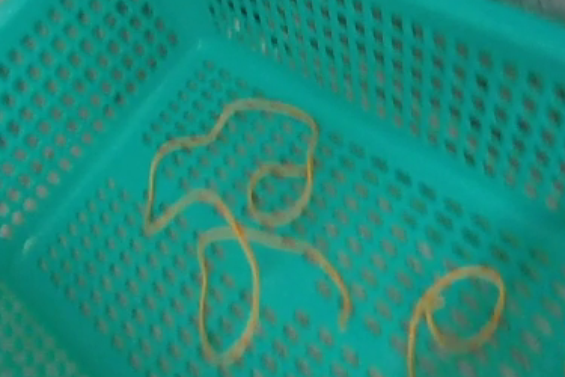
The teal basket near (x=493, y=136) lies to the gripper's right.
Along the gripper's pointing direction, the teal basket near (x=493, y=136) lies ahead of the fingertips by 0.170 m.
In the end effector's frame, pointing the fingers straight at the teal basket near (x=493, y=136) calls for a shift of 0.100 m right and 0.045 m down.
